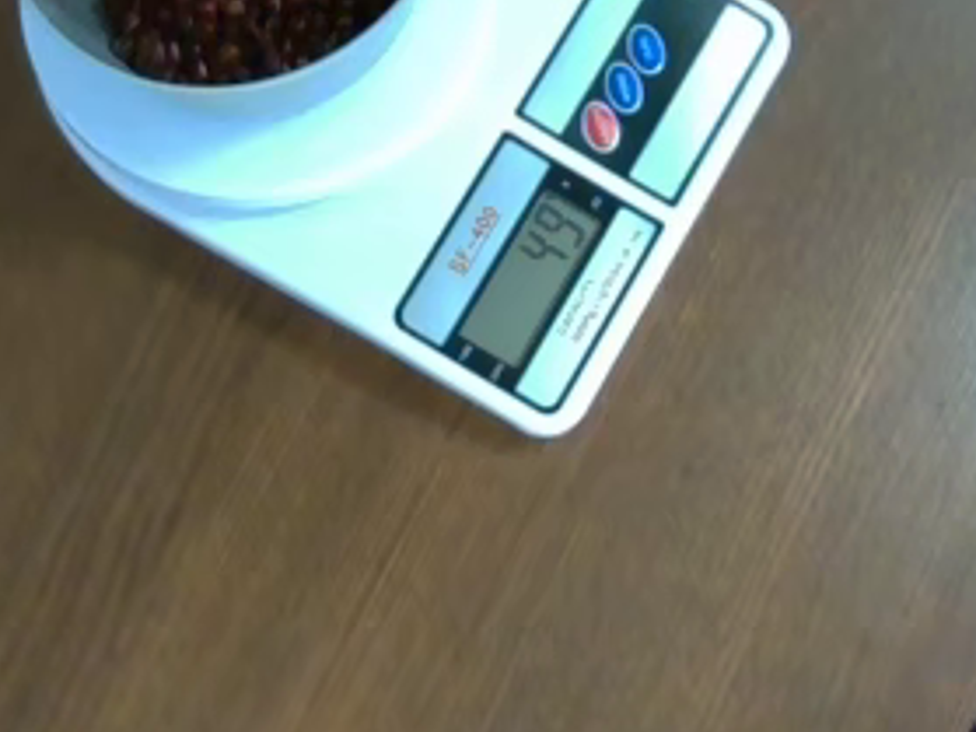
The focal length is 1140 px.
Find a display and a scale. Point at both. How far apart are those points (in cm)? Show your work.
Display: pixel (554, 239), depth ≈ 33.9 cm
Scale: pixel (467, 204), depth ≈ 33.9 cm
Offset across the image ≈ 2.8 cm
Depth offset = 33.9 − 33.9 = 0.0 cm
Distance = √(offset across the image² + depth offset²) = √(2.8² + 0.0²) = 2.8 cm
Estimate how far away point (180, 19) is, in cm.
32.6
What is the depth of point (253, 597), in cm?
34.1
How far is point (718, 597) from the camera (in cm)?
33.4
